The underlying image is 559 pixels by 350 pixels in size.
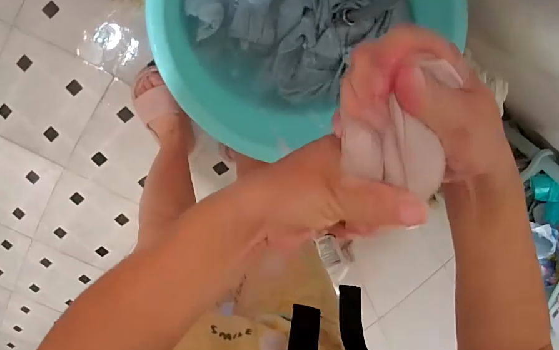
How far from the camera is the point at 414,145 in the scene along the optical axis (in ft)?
0.664

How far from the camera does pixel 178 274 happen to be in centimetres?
24.0

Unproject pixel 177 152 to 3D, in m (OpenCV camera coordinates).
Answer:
(-0.222, -0.052, 0.829)

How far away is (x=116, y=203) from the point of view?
1035 millimetres

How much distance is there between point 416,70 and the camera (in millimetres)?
181

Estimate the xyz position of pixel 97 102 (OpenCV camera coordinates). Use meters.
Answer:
(-0.438, -0.197, 0.867)

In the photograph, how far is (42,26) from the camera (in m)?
0.744

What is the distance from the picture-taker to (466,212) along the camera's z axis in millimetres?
251

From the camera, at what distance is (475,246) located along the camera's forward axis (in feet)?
0.829

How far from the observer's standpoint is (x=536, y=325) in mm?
235

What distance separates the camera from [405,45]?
18.7 cm

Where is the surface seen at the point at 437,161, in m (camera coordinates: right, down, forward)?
(0.090, -0.011, 0.208)
